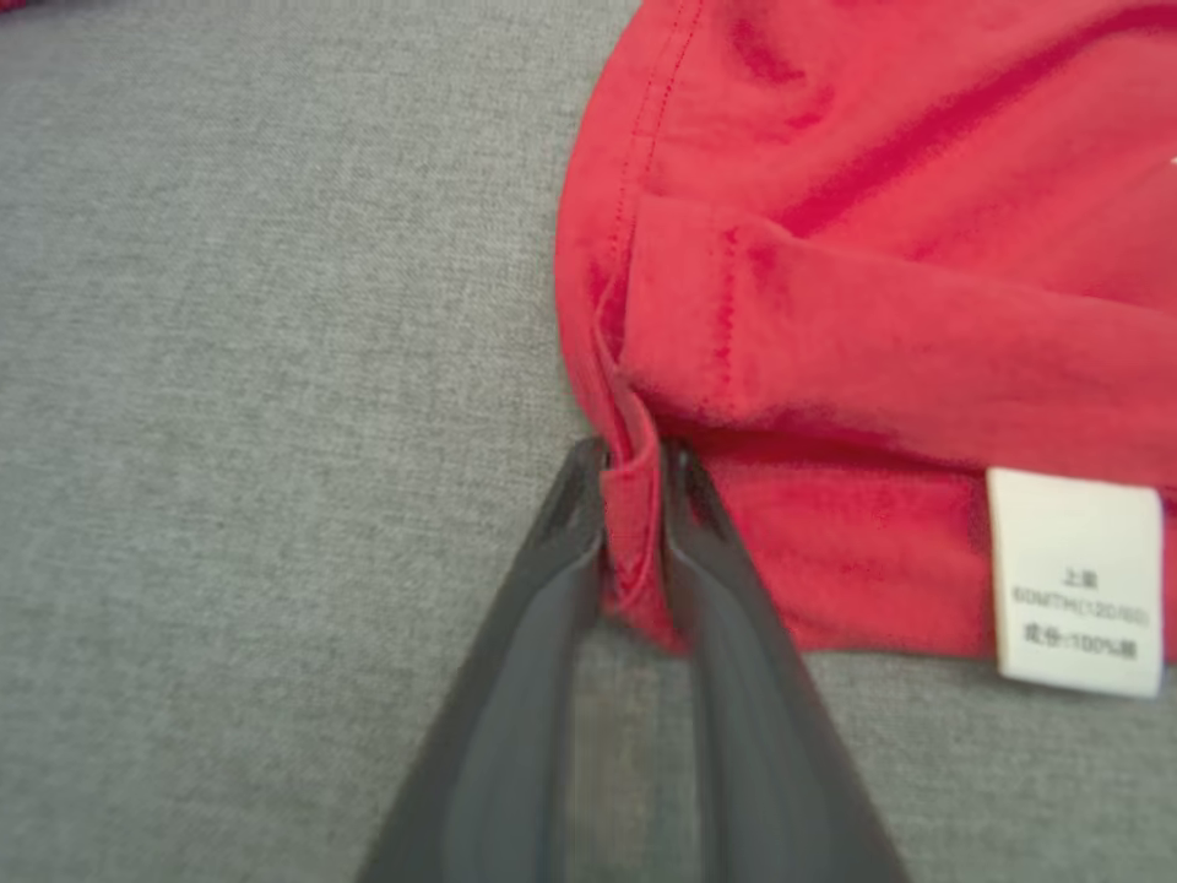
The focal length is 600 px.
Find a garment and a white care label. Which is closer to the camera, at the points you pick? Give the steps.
Garment: at (976, 234), depth ≈ 12.6 cm
White care label: at (1080, 529), depth ≈ 9.3 cm
Comparison: 9.3 < 12.6
Answer: white care label
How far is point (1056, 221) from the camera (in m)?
0.128
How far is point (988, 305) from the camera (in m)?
0.098
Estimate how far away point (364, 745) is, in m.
0.084
